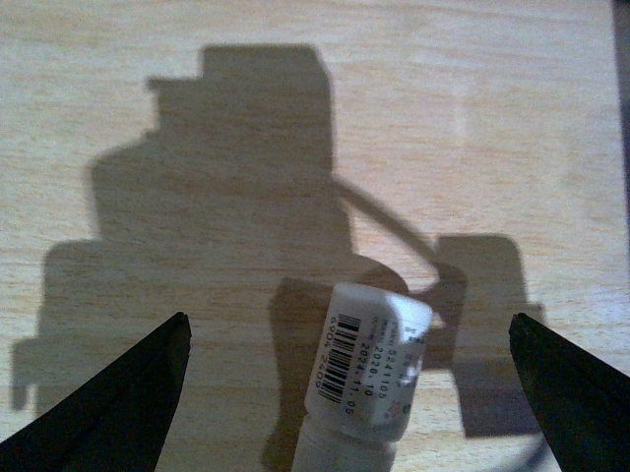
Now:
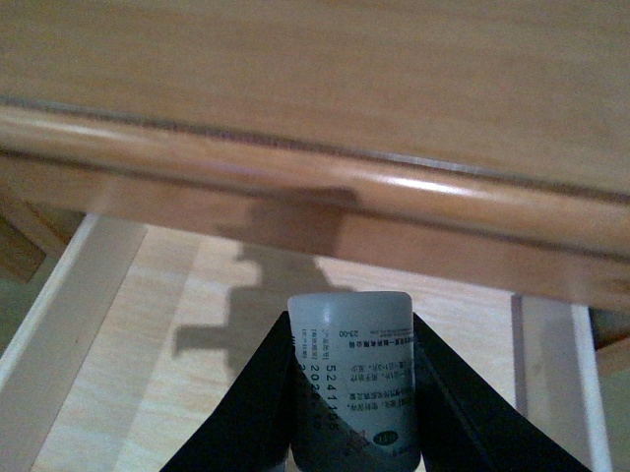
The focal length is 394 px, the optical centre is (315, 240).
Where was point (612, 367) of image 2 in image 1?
out of view
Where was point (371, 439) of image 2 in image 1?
moved
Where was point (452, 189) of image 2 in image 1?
out of view
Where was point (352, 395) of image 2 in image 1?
moved
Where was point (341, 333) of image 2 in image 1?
moved
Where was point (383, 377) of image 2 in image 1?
moved
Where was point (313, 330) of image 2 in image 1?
moved
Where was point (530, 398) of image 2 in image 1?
out of view
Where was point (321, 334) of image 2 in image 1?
moved
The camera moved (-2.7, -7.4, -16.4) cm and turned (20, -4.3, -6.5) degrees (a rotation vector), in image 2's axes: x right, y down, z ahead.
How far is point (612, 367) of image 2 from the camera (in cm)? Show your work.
Match in image 1: out of view, so can't triangulate
Estimated depth: about 25.7 cm
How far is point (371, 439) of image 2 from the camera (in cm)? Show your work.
Match in image 1: it moved, so can't triangulate
Estimated depth: about 7.8 cm
